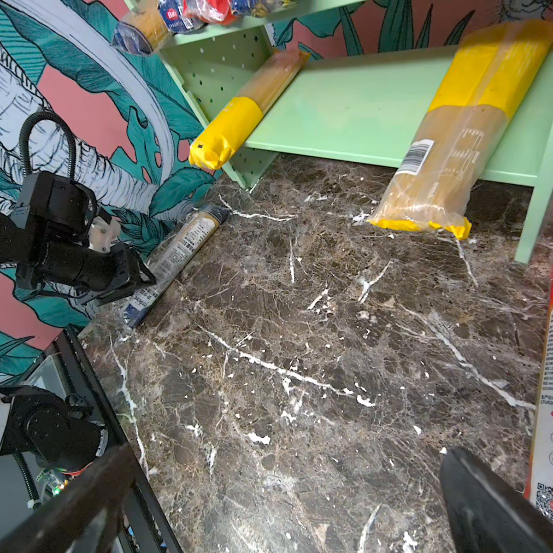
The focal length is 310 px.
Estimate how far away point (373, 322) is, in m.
0.392
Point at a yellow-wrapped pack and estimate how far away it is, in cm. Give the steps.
Position in the image: (498, 58)
Edge pixels: (429, 107), (500, 138)
Span in pixels = sqrt((500 - 429)^2 + (138 - 107)^2) = 77 px
Real span: about 7.2 cm
Depth = focal length * real span / span in pixels = 310 * 7.2 / 77 = 29.0 cm
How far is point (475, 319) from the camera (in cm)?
34.3
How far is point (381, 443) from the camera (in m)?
0.321
